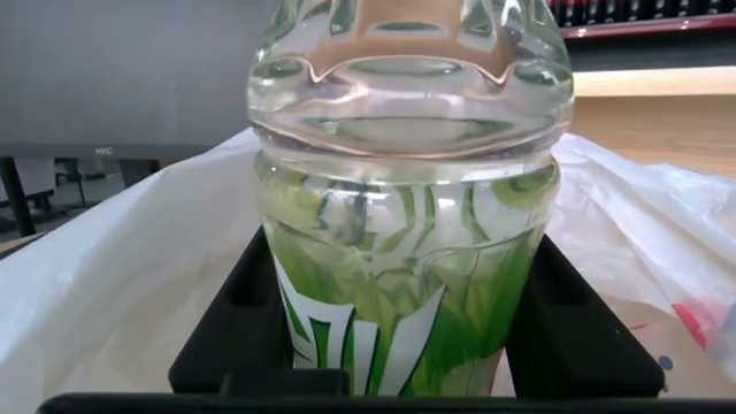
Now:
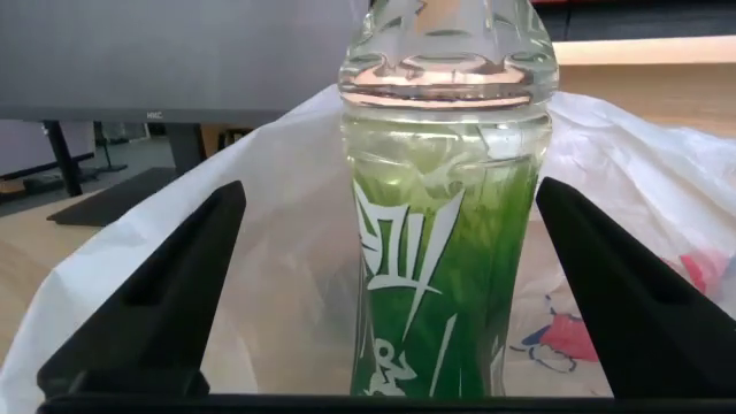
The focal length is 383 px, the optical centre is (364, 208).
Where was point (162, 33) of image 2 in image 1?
[116, 66]
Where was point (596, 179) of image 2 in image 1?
[575, 219]
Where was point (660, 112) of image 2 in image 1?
[633, 146]
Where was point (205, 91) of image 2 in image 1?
[160, 125]
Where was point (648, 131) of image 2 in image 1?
[626, 166]
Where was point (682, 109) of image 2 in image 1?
[654, 144]
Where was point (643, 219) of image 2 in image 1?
[629, 263]
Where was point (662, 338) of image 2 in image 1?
on the gripper
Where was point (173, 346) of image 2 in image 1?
on the gripper
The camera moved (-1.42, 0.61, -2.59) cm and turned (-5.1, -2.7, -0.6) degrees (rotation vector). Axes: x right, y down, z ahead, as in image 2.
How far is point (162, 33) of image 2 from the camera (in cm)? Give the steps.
Match in image 1: (116, 66)
Lens distortion: small
Without the rotation = (116, 66) rotated by (5.1, 2.7, 0.6) degrees = (134, 28)
Parallax in x = 134 - 162 = -28 px
Pixels from centre = 134 - 364 = -230 px
Depth = (focal length * move right - pixels from centre * move ahead) / parallax = (383 * (-1.42) - (-230) * (-2.59)) / (-28) = (-543.86 - 595.7) / (-28) = -1139.56 / (-28) = 40.7 cm
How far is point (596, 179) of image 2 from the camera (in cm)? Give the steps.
Match in image 1: (575, 219)
Lens distortion: small
Without the rotation = (575, 219) rotated by (5.1, 2.7, 0.6) degrees = (599, 187)
Parallax in y = 187 - 179 = 8 px, too small to triangulate
Depth by eye ~ 21.4 cm
